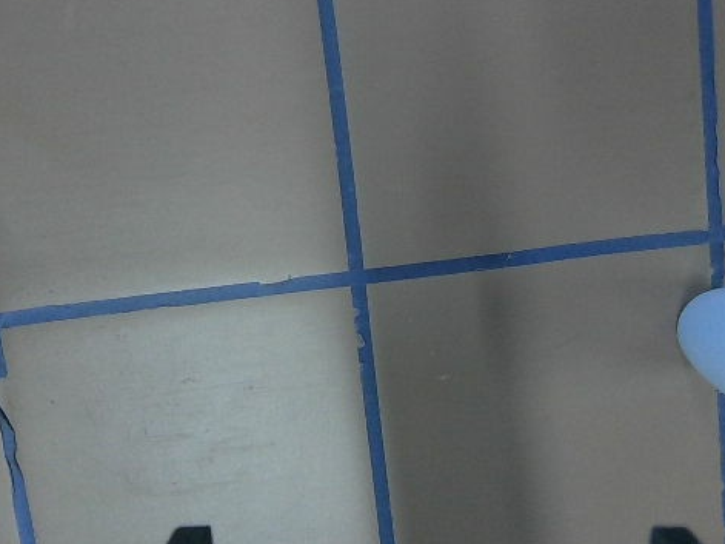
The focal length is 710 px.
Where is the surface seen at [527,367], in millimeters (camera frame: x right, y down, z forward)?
(111, 64, 477)

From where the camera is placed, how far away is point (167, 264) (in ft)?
1.52

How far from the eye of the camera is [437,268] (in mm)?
469

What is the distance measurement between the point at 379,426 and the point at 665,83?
0.29 m

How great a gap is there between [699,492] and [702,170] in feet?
0.72

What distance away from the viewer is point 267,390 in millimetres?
473

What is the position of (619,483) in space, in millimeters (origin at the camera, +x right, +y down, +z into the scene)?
(177, 145, 487)

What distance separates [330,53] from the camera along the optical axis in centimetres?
45.4

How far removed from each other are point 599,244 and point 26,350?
1.251 feet

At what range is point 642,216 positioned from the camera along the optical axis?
47.0cm

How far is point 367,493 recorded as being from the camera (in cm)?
48.2

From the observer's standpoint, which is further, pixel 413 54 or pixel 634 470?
pixel 634 470

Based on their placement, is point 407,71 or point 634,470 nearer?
point 407,71

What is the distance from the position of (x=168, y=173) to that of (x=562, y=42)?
0.868 ft

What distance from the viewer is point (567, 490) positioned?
486 mm

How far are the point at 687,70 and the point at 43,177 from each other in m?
0.42

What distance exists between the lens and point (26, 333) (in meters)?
0.47

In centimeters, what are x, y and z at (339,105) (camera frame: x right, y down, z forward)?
(-1.5, -10.6, 45.7)

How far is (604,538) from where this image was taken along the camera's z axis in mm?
490

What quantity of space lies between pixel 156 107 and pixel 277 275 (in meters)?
0.13
